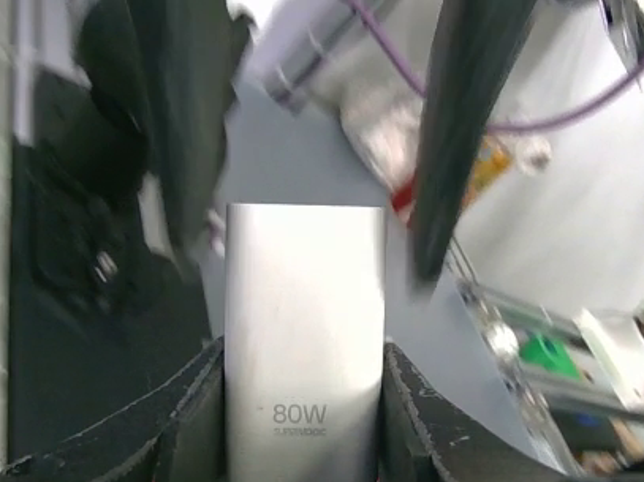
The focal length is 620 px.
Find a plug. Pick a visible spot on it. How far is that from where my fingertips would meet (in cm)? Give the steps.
Where the fingertips would meet: at (308, 352), depth ≈ 14.9 cm
Plug: at (304, 354), depth ≈ 11.7 cm
Forward = object depth - fingertip depth = 11.7 - 14.9 = -3.2 cm
Right of the fingertips ≈ 0.0 cm
Down from the fingertips ≈ -0.3 cm
Total distance = √(forward² + right² + down²) = √((-3.2)² + 0.0² + (-0.3)²) = 3.2 cm
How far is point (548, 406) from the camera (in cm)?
72.3
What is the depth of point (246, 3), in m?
0.342
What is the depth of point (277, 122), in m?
0.684
